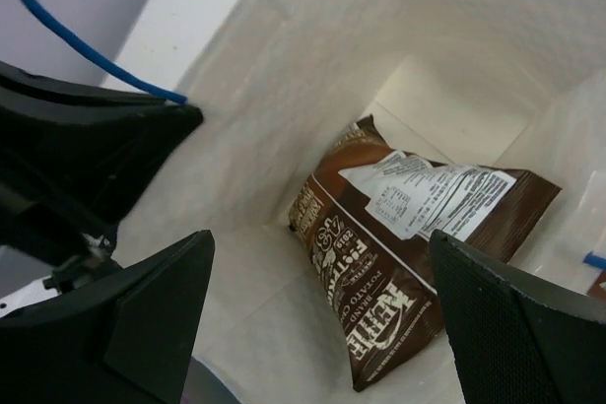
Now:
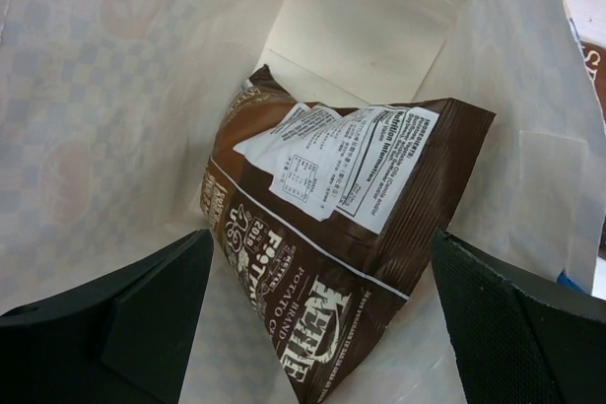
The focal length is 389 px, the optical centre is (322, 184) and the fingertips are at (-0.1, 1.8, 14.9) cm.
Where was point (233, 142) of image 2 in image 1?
[337, 168]
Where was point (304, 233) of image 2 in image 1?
[387, 246]
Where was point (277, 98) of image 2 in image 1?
[378, 142]
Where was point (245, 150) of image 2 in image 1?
[349, 175]
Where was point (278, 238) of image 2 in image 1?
[364, 246]
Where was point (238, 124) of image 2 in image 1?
[344, 156]
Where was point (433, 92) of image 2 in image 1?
[512, 161]
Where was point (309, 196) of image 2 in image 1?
[398, 220]
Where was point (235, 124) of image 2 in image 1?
[341, 155]
